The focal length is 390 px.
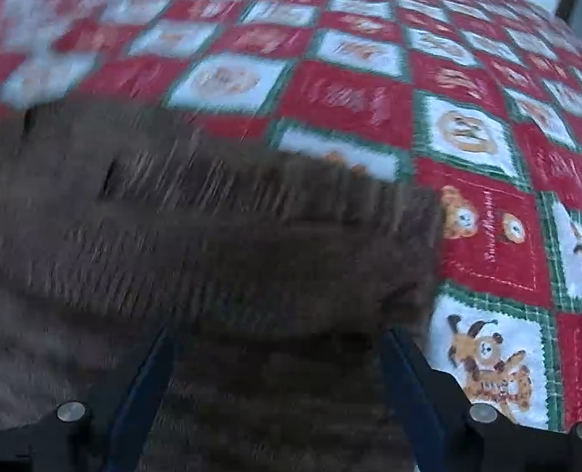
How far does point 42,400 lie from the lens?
120 mm

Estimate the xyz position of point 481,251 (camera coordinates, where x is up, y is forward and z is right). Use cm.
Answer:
(-0.9, 20.1, 10.7)

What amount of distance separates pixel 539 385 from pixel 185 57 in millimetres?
361

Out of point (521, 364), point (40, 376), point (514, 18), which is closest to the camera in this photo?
point (40, 376)

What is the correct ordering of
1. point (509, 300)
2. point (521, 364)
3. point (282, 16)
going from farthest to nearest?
point (282, 16)
point (509, 300)
point (521, 364)

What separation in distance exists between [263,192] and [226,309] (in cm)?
6.4

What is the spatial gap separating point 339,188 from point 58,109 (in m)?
0.207

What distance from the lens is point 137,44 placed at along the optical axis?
1.126ft

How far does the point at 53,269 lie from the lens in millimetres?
157

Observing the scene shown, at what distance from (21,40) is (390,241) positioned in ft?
1.554

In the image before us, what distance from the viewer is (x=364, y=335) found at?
148mm

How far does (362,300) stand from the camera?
157 millimetres

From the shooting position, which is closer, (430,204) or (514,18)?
(430,204)

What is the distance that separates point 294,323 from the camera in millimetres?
149

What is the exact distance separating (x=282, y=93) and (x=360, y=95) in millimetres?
60

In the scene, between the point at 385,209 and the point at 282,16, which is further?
the point at 282,16

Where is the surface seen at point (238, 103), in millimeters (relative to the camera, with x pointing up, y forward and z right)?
(94, 263, -37)

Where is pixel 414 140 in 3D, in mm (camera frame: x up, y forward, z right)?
(65, 253, 85)

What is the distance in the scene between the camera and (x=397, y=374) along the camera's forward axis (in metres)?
0.098

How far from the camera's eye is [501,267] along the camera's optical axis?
19.6cm

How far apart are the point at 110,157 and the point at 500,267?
22.9 centimetres

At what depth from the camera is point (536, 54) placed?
450 millimetres

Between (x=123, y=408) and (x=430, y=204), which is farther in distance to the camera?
(x=430, y=204)
